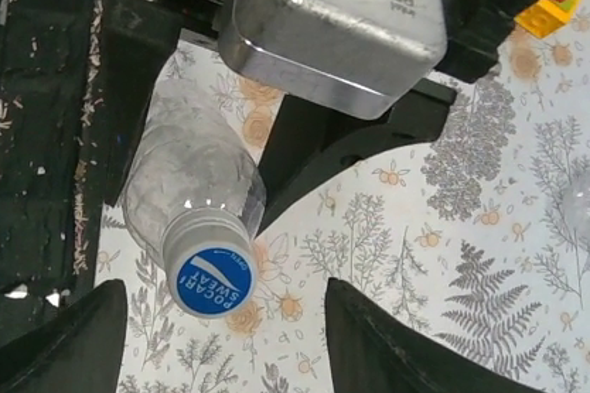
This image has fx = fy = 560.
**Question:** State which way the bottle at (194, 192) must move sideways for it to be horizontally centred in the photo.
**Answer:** right

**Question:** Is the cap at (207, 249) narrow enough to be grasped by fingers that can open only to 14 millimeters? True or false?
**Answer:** false

